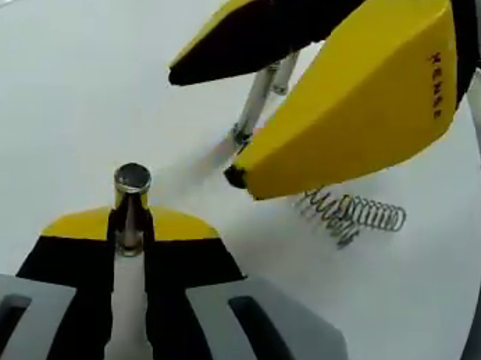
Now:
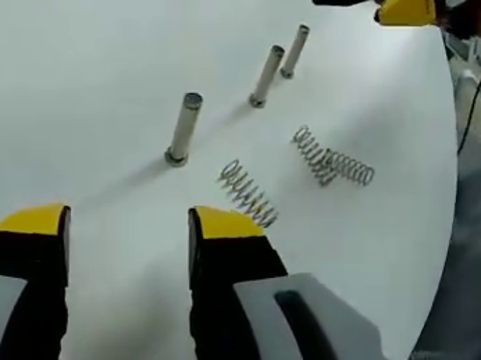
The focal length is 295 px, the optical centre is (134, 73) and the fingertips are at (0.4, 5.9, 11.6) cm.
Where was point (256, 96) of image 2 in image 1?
[243, 130]
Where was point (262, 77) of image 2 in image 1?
[246, 101]
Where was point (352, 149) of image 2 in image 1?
[376, 193]
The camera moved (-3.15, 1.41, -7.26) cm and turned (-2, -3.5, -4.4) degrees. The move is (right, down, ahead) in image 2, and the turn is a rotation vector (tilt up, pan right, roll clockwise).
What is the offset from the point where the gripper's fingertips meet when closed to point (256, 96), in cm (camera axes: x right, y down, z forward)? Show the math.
Same point in image 1: (243, 130)
Lens distortion: small
Corrected for the turn = (243, 130) rotated by (2, 3.5, 4.4) degrees = (259, 130)
Disparity in y = 130 − 96 = 34 px
Pixels from centre = 130 − 73 = 57 px
Depth = (focal length × move down − pixels from centre × move ahead) ÷ disparity = (295 × 1.41 − 57 × (-7.26)) ÷ 34 = (415.95 − (-413.82)) ÷ 34 = 829.77 ÷ 34 = 24.4 cm
Right of the camera ≈ 10.8 cm
Down from the camera ≈ 2.0 cm
Offset = (right, down, depth) − fingertips = (10.8, 2.0, 24.4) − (0.4, 5.9, 11.6) = (10.4, -3.9, 12.8) cm
If I closed now, would that point be between the fingertips? no
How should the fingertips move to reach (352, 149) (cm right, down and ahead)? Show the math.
Same point in image 1: (376, 193)
Lens distortion: too large to triangulate
Depth ≈ 20.8 cm
Right of the camera ≈ 19.9 cm
Down from the camera ≈ 6.9 cm
Offset = (right, down, depth) − fingertips = (19.9, 6.9, 20.8) − (0.4, 5.9, 11.6) = (19.5, 1.0, 9.2) cm
If I closed now, would that point be between the fingertips? no
